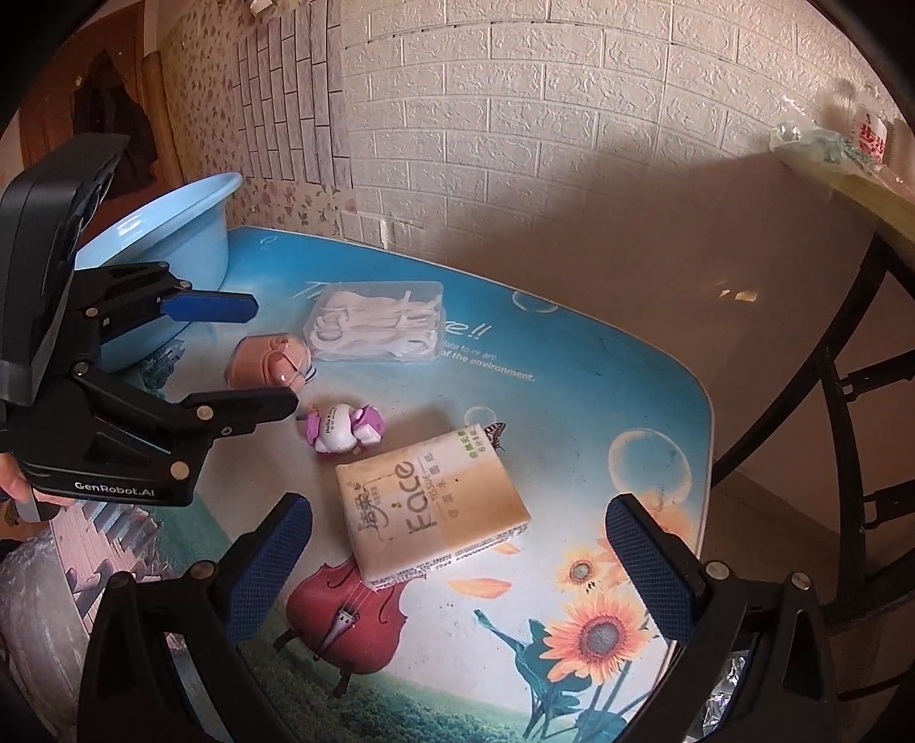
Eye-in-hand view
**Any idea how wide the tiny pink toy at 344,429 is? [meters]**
Edge to edge, the tiny pink toy at 344,429 spans 0.022 meters.

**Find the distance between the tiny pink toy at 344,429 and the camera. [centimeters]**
The tiny pink toy at 344,429 is at a depth of 14.7 centimeters.

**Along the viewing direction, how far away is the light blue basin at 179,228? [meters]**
The camera is separated from the light blue basin at 179,228 by 0.156 meters.

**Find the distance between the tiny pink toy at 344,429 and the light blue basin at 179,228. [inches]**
The distance separating the tiny pink toy at 344,429 and the light blue basin at 179,228 is roughly 7.2 inches.

